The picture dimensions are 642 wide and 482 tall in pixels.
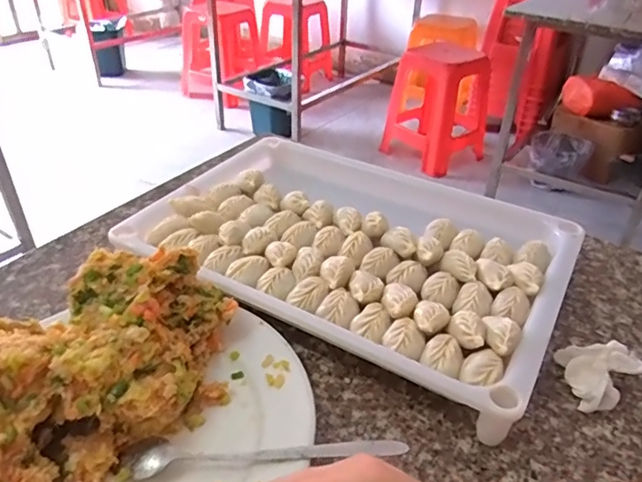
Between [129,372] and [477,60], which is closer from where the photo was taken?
[129,372]

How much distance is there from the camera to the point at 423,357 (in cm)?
38.4

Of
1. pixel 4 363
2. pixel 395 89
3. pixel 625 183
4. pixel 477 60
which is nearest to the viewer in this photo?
pixel 4 363

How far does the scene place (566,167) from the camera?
205.3 cm

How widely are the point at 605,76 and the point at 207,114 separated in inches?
70.59

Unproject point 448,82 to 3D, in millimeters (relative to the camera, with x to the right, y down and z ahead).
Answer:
(509, -633, 2129)

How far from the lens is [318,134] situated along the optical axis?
7.502 feet

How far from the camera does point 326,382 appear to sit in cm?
41.2

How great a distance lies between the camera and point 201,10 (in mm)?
2618

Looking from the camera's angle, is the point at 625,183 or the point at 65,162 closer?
the point at 625,183

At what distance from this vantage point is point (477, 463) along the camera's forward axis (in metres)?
0.359

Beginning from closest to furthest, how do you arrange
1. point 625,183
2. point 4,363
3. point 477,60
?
1. point 4,363
2. point 625,183
3. point 477,60

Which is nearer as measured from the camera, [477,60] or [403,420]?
[403,420]

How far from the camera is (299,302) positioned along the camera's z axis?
429 mm

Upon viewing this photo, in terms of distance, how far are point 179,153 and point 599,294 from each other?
2.188m

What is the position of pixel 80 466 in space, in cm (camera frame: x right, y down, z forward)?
(-14.4, 13.5, 31.9)

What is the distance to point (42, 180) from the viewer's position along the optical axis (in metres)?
2.440

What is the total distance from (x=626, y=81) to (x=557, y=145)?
46.2 cm

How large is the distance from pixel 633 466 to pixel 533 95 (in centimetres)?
227.9

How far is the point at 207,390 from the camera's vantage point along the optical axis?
37.7 cm

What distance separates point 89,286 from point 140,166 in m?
2.158

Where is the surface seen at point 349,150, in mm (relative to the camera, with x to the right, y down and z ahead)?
(122, -386, 2263)

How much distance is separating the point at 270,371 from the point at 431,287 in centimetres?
15.3
